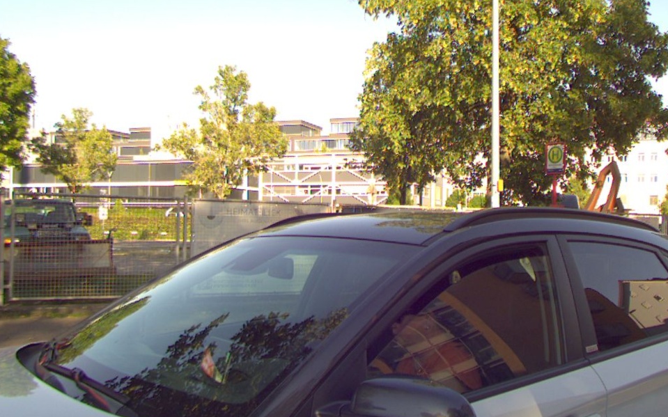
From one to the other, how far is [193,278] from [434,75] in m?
14.4

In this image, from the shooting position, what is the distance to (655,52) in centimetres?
1531

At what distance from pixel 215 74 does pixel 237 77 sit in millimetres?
1454

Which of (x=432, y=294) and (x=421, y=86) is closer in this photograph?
(x=432, y=294)

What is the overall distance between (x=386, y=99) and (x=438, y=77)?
1.48 meters

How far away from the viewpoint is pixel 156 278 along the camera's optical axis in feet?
8.98

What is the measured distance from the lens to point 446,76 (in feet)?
63.0

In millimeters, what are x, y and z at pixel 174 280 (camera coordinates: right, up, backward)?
(-591, -258, -2561)

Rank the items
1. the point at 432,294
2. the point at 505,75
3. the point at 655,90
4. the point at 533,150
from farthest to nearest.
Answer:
the point at 533,150 > the point at 655,90 > the point at 505,75 > the point at 432,294

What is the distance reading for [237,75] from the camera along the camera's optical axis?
1256 inches

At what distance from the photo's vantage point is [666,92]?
54.0ft

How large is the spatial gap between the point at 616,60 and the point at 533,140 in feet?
9.00

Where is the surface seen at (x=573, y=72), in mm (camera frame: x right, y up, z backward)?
(5404, 2964, -15608)

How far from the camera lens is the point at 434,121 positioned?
1839 cm

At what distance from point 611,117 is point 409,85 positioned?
6272 mm

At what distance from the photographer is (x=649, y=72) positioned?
16.9m

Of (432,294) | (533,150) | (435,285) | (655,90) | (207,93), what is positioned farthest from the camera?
(207,93)

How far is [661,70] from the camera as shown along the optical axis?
15.2m

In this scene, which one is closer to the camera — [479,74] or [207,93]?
[479,74]

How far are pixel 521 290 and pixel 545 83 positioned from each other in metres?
13.5

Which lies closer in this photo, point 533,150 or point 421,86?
point 421,86

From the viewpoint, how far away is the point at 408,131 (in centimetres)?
1901

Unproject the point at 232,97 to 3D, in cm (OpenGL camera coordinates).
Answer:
(-467, 498, -3222)
